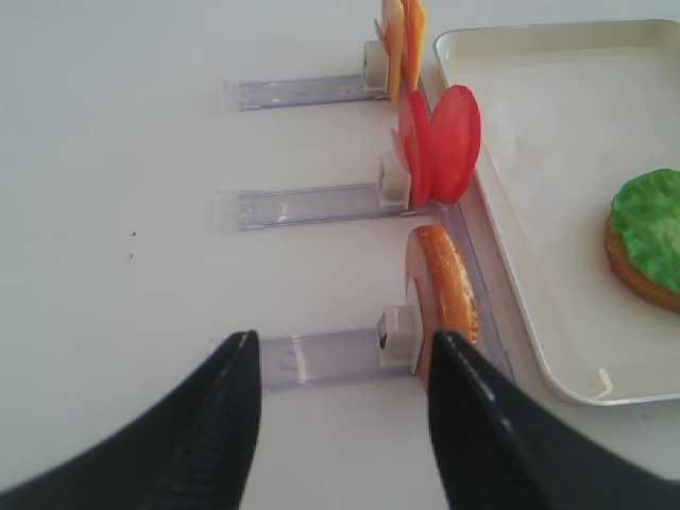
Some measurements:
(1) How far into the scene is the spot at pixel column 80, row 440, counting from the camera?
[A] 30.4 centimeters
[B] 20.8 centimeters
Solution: [A] 30.4 centimeters
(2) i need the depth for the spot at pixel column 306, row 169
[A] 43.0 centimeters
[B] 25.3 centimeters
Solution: [A] 43.0 centimeters
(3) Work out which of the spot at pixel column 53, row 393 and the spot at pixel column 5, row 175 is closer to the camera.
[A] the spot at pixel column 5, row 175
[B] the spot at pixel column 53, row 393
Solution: [B] the spot at pixel column 53, row 393
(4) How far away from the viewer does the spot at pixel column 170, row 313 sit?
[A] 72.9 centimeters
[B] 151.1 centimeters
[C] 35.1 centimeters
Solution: [C] 35.1 centimeters
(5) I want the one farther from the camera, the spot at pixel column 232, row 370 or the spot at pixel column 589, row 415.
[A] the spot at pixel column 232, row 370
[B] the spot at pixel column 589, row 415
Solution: [B] the spot at pixel column 589, row 415
